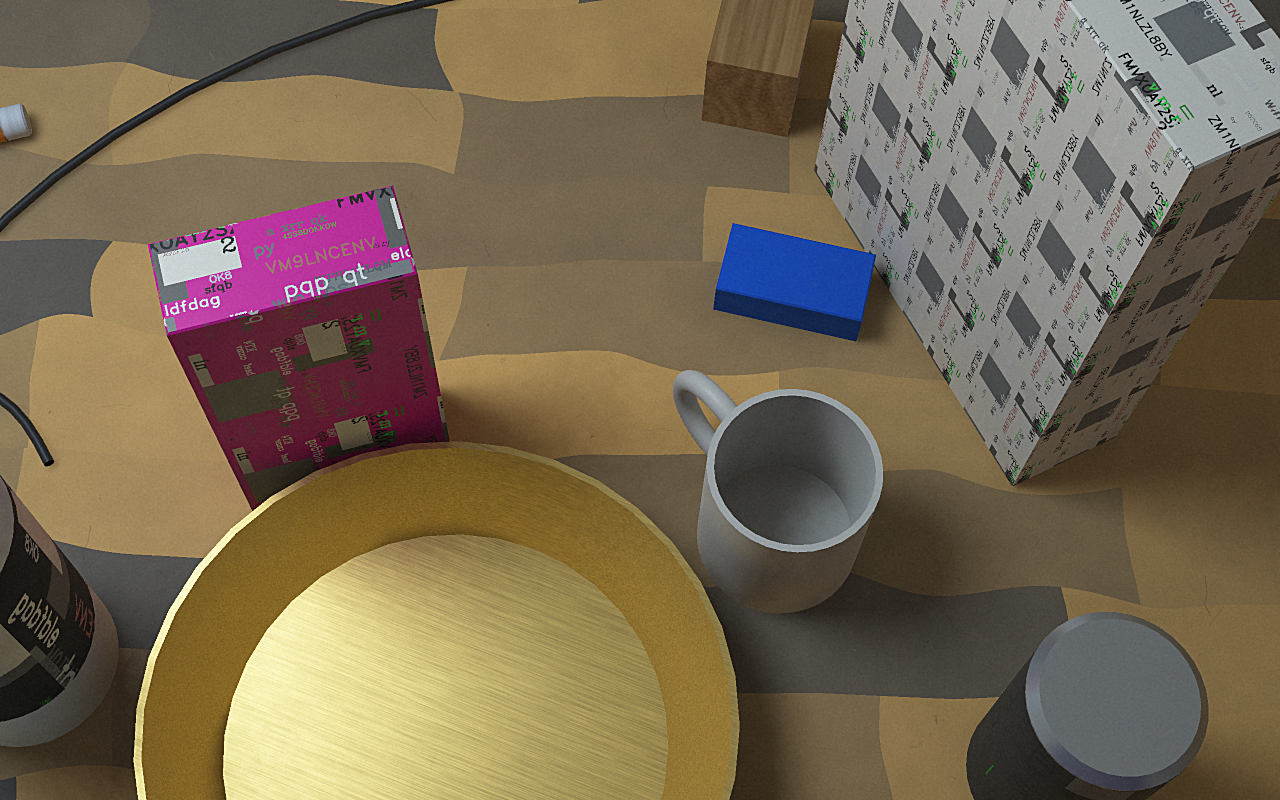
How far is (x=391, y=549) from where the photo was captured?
77.4cm

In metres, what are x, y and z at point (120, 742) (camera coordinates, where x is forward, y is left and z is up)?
(0.740, 0.218, -0.144)

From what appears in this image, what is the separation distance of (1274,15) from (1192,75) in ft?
1.26

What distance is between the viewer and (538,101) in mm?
880

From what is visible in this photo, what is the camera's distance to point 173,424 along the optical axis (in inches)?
31.57

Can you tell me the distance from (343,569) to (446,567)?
1.77 inches

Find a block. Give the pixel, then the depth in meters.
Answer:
[794,282], 0.815 meters

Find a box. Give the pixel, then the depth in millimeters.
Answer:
[303,337], 655 millimeters

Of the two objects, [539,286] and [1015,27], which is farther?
[539,286]

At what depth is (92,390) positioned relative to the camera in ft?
2.65

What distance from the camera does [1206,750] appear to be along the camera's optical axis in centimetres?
74.9

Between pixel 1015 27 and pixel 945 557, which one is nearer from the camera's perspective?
pixel 1015 27

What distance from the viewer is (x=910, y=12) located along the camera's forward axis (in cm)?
69.5

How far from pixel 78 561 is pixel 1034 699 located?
0.41 m

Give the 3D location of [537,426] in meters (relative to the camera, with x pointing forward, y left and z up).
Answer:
(0.805, 0.047, -0.012)

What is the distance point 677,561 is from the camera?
73.2 centimetres

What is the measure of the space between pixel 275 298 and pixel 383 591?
0.595 ft

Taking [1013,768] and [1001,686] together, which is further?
[1001,686]

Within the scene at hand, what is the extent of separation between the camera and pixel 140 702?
2.302 feet
